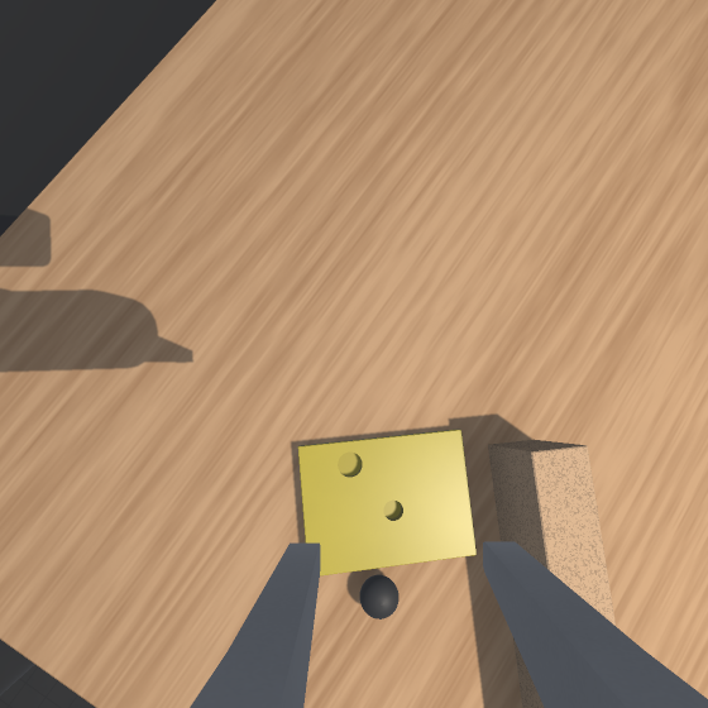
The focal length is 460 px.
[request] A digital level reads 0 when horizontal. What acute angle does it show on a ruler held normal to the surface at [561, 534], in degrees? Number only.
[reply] 90
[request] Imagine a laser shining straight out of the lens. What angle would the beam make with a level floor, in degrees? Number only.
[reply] 81
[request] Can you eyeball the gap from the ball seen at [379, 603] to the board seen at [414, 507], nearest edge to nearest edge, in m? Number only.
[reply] 0.004
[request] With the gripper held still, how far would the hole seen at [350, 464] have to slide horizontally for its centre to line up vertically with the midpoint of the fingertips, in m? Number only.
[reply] 0.008
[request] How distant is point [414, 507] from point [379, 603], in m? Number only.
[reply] 0.066
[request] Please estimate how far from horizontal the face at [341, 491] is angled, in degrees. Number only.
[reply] 0
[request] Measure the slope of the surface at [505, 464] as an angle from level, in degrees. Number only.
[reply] 90
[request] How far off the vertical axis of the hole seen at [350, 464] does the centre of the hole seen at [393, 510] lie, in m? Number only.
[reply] 0.045
